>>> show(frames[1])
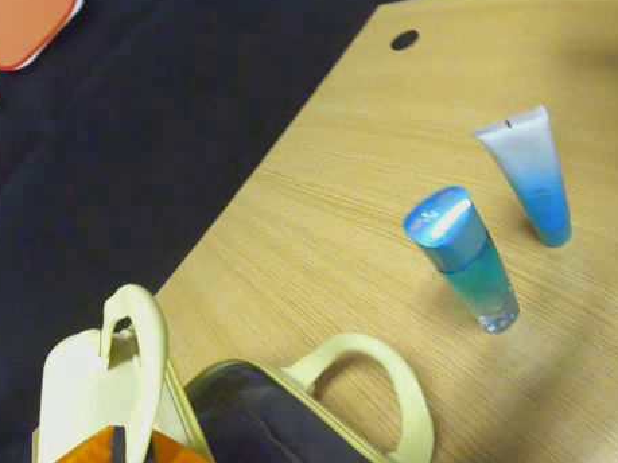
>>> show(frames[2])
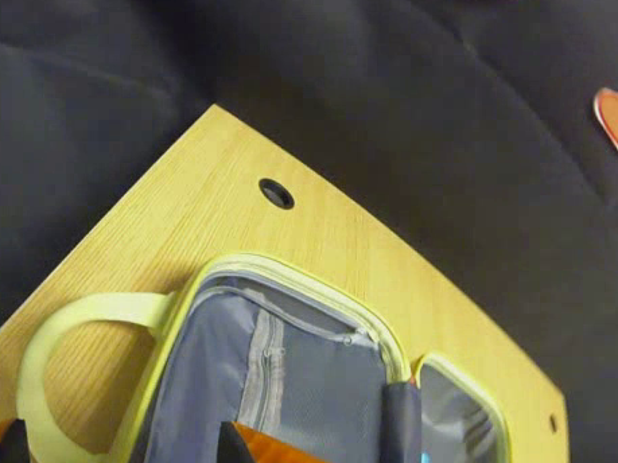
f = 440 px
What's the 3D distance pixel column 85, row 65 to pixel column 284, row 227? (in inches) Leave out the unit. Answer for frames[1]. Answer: 15.0
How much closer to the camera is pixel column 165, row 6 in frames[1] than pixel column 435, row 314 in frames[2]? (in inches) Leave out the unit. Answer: 6.4
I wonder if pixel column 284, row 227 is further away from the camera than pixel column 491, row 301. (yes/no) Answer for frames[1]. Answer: yes
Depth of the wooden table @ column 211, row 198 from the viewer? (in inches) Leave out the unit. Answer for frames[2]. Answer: 19.2
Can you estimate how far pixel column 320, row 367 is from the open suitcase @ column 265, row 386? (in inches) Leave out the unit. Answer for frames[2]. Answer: 2.5
